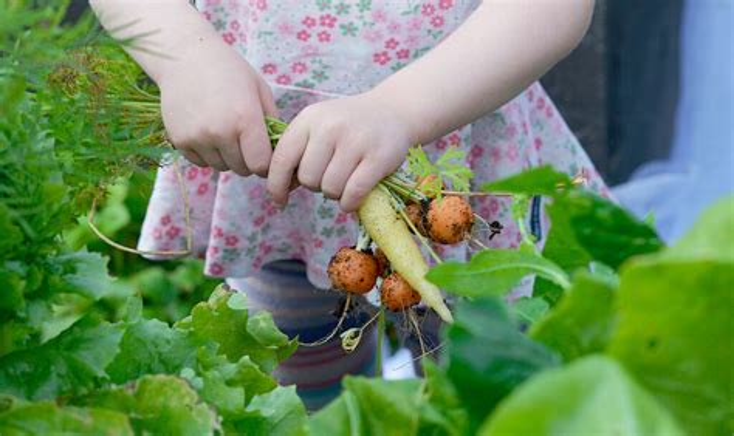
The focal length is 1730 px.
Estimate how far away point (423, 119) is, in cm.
134.4
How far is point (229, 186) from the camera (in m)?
1.65
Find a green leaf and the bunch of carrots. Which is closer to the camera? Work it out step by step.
Green leaf: pixel (494, 272), depth ~ 92.8 cm
Bunch of carrots: pixel (378, 212), depth ~ 119.8 cm
Compare the depths: 92.8 < 119.8
Closer: green leaf
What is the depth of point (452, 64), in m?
1.38
